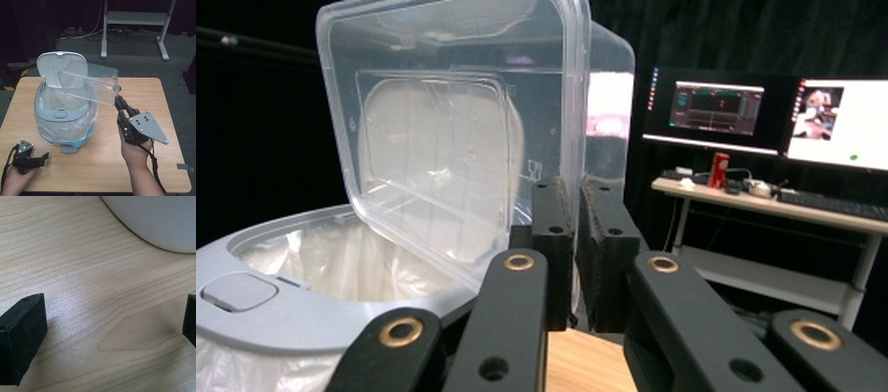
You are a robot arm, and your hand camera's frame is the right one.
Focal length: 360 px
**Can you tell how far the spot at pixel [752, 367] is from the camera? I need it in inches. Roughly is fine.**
2in

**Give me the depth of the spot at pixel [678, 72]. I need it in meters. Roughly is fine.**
1.67m

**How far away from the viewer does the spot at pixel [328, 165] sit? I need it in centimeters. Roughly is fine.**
119cm

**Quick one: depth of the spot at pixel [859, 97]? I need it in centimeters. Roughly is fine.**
138cm

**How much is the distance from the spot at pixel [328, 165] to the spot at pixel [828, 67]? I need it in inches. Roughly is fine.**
84in

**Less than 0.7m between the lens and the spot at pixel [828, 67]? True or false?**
false

